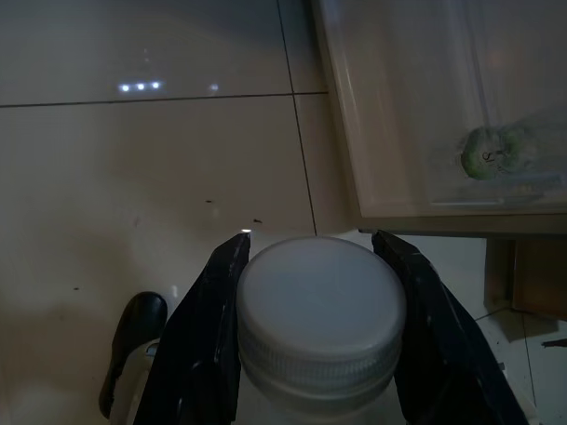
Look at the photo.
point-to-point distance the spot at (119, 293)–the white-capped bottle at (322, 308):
62.2cm
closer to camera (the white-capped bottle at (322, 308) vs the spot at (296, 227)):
the white-capped bottle at (322, 308)
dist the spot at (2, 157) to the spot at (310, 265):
64.2cm
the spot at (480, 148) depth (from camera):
47.4cm
